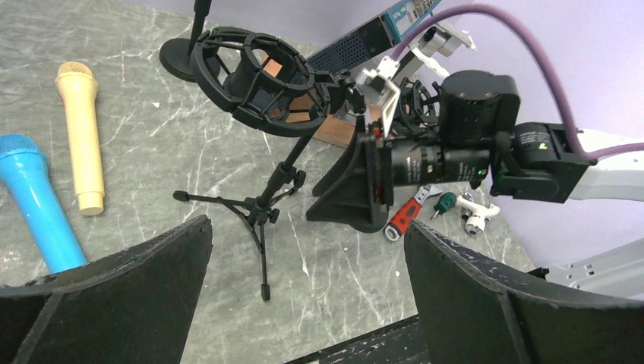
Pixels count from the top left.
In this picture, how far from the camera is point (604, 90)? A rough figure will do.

680 millimeters

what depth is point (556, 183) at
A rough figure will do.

317 millimeters

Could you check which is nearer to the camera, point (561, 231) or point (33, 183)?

Point (33, 183)

